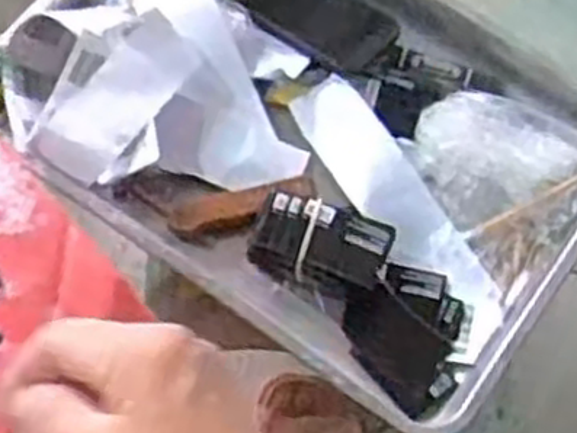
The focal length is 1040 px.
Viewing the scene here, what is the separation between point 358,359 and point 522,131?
0.795 feet

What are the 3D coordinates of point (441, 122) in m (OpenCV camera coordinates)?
(0.132, -0.081, 0.896)

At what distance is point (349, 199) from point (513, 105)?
17.0 cm

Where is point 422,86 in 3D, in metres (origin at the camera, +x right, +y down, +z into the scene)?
(0.121, -0.117, 0.937)

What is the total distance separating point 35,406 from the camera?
1.133 ft

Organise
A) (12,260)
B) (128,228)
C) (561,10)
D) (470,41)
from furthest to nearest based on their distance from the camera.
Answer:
(561,10), (470,41), (128,228), (12,260)

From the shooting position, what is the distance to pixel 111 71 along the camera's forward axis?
2.787 ft

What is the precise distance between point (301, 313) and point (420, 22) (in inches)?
11.15

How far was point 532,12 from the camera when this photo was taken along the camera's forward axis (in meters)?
1.25

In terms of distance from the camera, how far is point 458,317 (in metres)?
0.84

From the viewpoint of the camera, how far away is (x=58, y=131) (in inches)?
32.79

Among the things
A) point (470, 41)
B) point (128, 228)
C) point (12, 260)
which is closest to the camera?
point (12, 260)

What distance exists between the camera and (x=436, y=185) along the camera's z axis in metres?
0.88

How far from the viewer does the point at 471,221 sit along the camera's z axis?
0.88 metres

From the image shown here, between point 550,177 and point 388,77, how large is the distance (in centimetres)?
17.3

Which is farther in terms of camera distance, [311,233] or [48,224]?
[311,233]

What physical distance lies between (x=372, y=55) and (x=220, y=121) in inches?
6.08

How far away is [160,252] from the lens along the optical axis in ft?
2.67

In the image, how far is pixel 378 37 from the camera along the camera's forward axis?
93.7 centimetres

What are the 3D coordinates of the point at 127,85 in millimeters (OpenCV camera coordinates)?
(-130, -106, 845)

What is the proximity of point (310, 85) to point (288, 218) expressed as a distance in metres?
0.14

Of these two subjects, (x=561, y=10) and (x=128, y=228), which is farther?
(x=561, y=10)

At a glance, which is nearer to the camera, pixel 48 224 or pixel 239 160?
pixel 48 224
